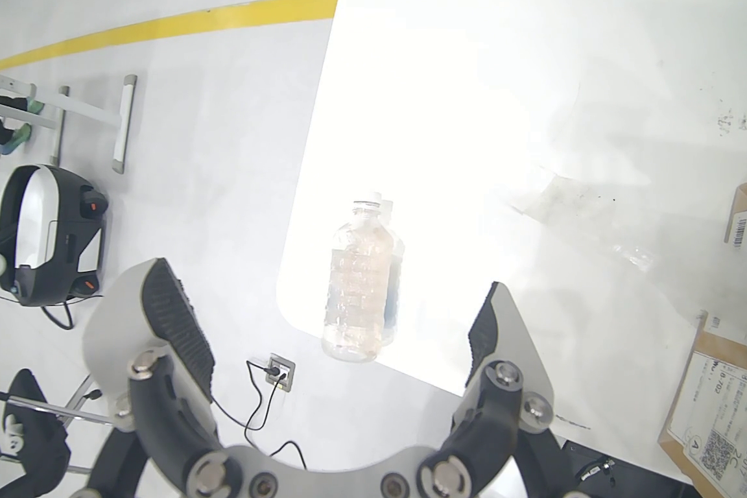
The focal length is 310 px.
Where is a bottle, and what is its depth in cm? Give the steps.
Position in the image: (362, 244)
Opposite edges: (350, 360), (368, 193)
Apparent size = sqrt((368 - 350)^2 + (360 - 193)^2) = 168 px
True size ≈ 19.1 cm
Distance = focal length * true size / apparent size = 310 * 19.1 / 168 = 35.2 cm
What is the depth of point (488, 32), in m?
0.303
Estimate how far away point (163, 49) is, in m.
1.386
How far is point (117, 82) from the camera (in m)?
1.525
